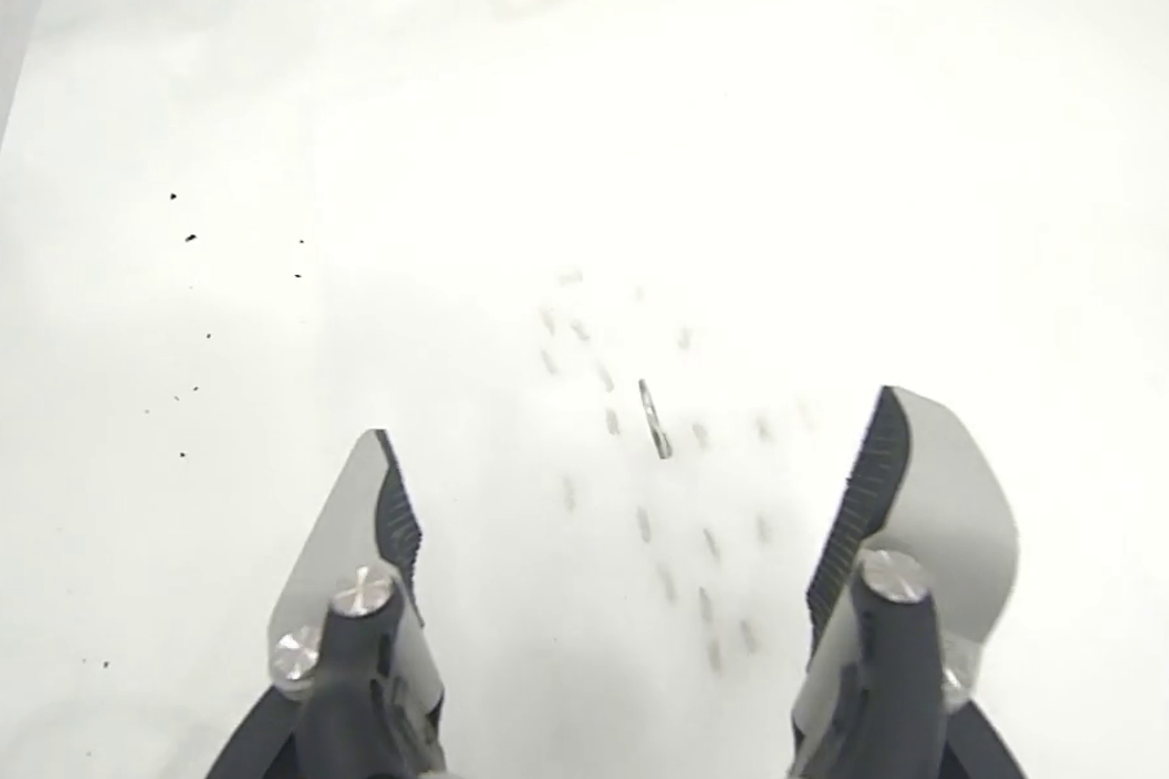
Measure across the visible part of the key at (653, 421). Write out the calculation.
True size ≈ 2.3 cm
Endpoints: (638, 381), (667, 458)
Apparent size = √((667 − 638)² + (458 − 381)²) = 82 px
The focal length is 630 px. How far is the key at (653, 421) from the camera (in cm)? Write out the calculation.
Distance from the camera = focal length × true size ÷ apparent size = 630 × 2.3 ÷ 82 = 17.7 cm
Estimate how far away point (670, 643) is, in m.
0.151
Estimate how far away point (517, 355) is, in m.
0.181
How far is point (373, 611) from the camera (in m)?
0.084
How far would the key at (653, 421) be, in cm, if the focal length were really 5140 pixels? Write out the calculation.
Distance from the camera = focal length × true size ÷ apparent size = 5140 × 2.3 ÷ 82 = 144.2 cm
